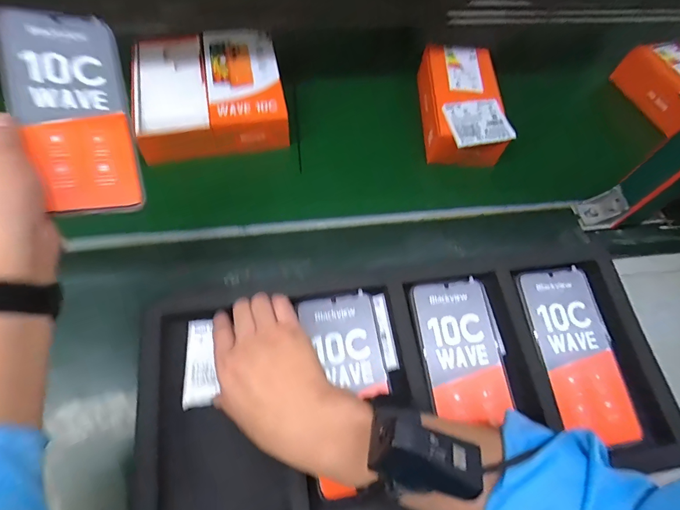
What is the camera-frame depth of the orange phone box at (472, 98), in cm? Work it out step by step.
Edges: (466, 47), (466, 166)
Real size across the view ≈ 17.8 cm
Size in pixels = 166 - 47 = 119 px
Focal length ≈ 380 px
Depth = focal length · real size / size in pixels = 380 · 17.8 / 119 = 56.8 cm
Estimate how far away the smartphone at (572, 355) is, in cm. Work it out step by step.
Edges: (547, 270), (609, 446)
Real size across the view ≈ 18.7 cm
Size in pixels = √((609 - 547)² + (446 - 270)²) = 187 px
Depth = focal length · real size / size in pixels = 380 · 18.7 / 187 = 38.0 cm
